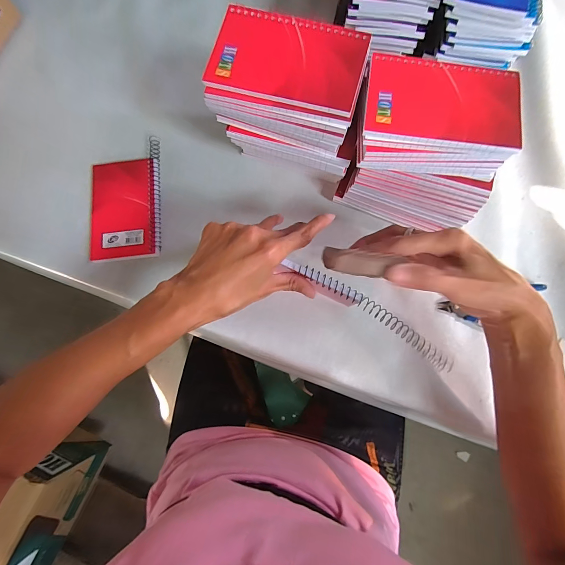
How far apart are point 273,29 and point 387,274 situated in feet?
0.788

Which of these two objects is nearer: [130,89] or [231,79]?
[231,79]

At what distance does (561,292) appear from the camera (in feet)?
1.167

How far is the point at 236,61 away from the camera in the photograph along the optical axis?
0.268m

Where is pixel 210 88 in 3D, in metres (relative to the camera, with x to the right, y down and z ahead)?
(-0.064, -0.171, 0.269)

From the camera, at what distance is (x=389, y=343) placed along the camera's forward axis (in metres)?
0.346

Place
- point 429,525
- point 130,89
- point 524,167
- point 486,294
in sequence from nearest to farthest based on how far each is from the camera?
point 486,294 → point 524,167 → point 130,89 → point 429,525

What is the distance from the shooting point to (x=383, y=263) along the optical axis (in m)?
0.242

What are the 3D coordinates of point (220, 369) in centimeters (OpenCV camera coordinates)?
(-11.3, 15.9, 55.5)

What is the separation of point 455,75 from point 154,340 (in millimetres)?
348

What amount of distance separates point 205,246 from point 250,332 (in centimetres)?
12.9

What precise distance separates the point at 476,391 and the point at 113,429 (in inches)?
51.09

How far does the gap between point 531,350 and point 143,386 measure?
1.317 metres

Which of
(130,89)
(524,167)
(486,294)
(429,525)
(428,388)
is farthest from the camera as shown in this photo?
(429,525)

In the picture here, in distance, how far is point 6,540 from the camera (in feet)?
2.237

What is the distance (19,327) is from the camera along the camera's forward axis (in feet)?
5.176

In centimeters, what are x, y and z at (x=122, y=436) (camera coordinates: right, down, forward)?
(-62.6, 60.4, 118.9)

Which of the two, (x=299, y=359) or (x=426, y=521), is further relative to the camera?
(x=426, y=521)

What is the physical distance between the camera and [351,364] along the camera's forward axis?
34.7cm

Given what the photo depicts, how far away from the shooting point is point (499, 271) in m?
0.244

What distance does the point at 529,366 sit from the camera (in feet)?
0.826

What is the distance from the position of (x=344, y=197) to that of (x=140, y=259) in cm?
26.2

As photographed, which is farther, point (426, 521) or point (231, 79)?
point (426, 521)
